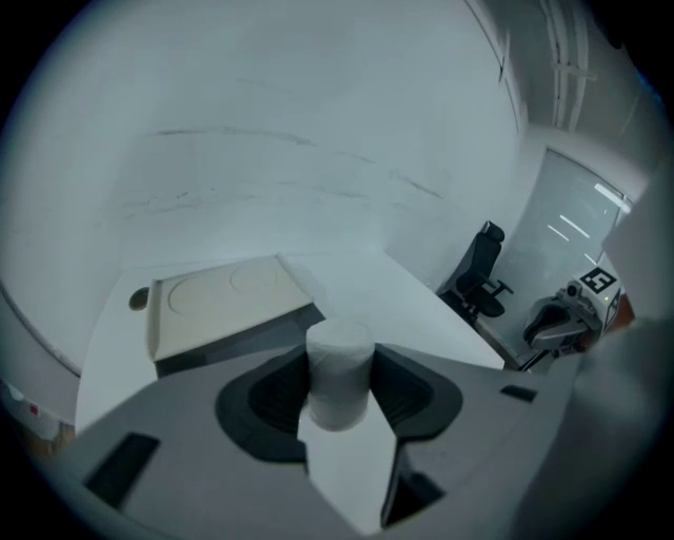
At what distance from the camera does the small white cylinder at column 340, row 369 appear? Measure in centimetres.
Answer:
around 7.9 cm
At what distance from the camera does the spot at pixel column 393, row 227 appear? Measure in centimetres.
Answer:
around 61.6 cm
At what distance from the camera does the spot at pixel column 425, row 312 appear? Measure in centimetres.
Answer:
around 41.7 cm
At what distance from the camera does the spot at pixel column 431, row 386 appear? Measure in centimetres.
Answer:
around 4.6 cm
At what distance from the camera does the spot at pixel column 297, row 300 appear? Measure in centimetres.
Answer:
around 25.3 cm
